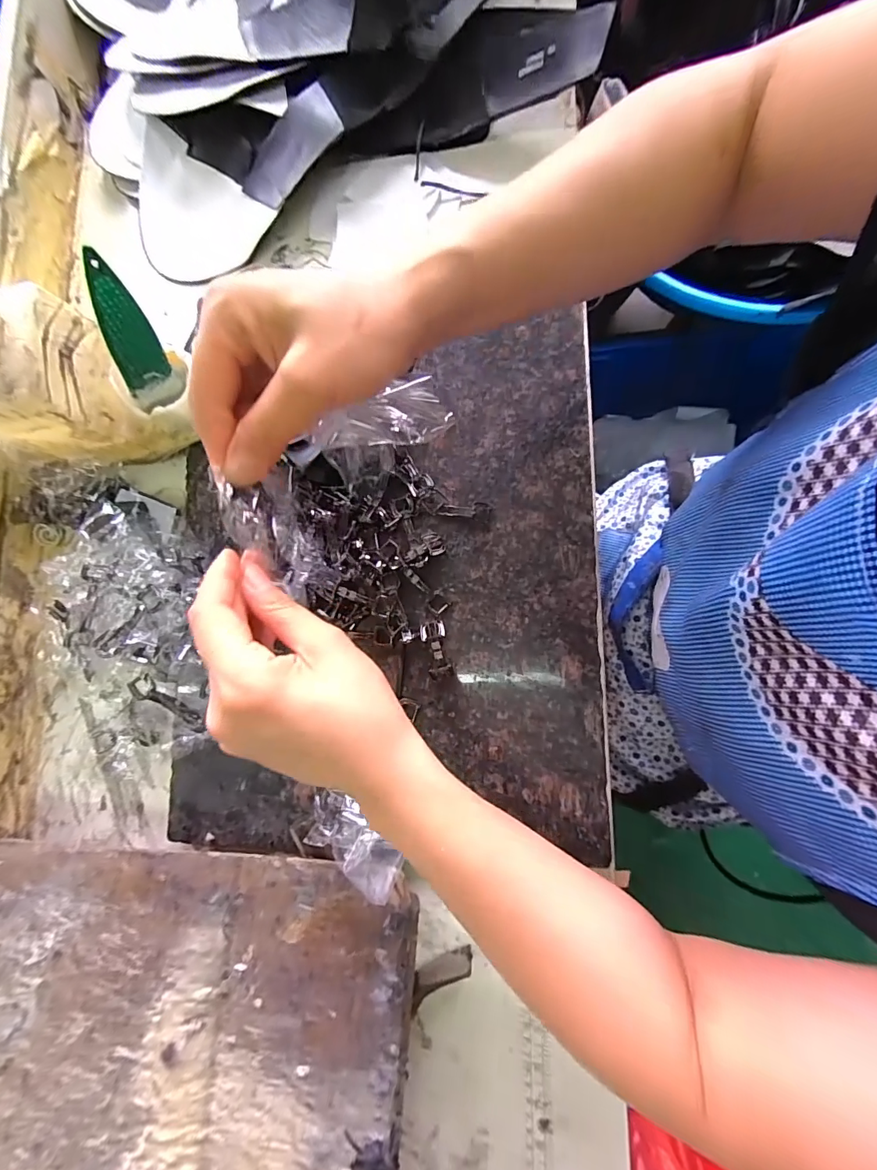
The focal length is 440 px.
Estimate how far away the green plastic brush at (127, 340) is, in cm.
34.9
